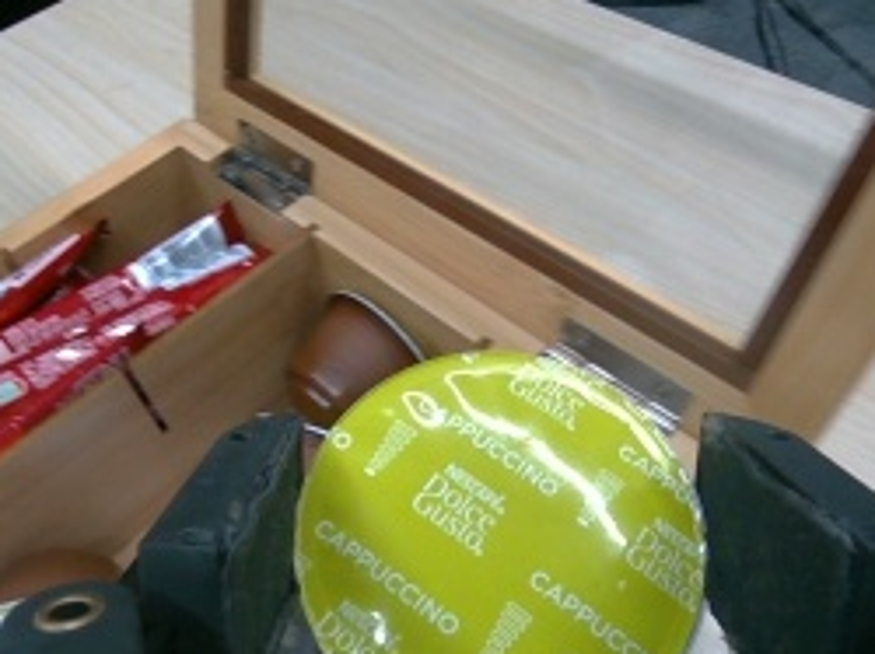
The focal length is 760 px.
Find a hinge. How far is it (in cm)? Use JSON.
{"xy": [260, 166], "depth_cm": 25.0}
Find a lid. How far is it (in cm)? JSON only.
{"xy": [498, 526], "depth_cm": 8.4}
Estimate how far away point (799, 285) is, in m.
0.155
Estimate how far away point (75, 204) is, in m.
0.245
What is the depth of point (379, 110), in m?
0.224
